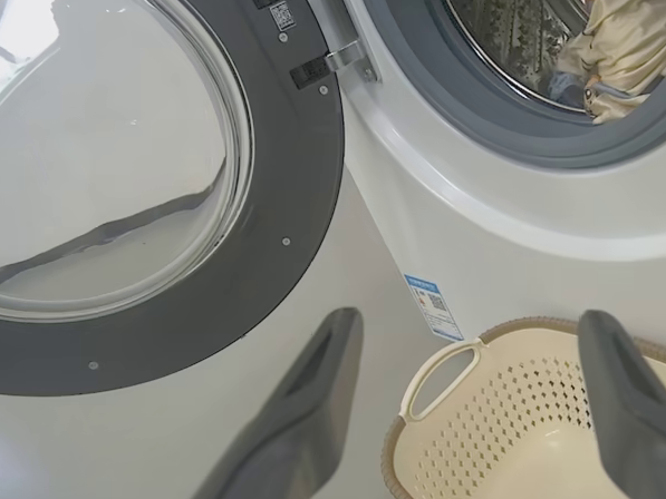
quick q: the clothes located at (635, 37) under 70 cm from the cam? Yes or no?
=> Yes
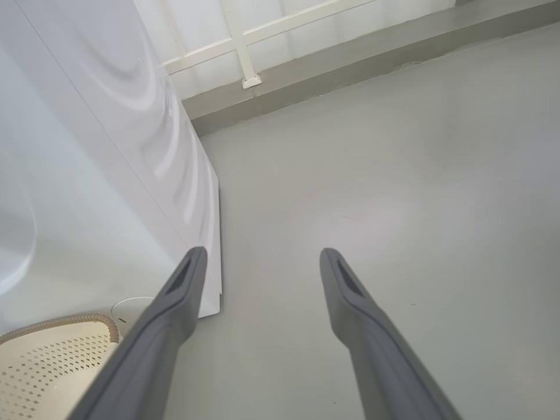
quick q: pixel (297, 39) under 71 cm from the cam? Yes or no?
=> No
